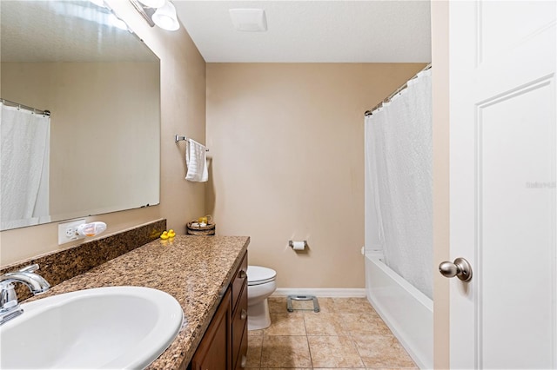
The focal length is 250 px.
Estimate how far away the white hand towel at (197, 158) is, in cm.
204.3
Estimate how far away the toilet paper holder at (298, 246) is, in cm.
258.2
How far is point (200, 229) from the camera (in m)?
2.00
